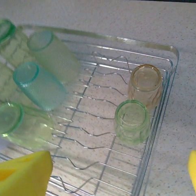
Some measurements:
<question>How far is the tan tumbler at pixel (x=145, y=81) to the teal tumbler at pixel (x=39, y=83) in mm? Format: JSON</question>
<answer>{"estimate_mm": 201}</answer>
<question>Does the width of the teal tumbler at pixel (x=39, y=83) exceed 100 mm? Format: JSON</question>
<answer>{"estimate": false}</answer>
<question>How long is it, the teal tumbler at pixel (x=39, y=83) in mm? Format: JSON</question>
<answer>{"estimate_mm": 113}</answer>
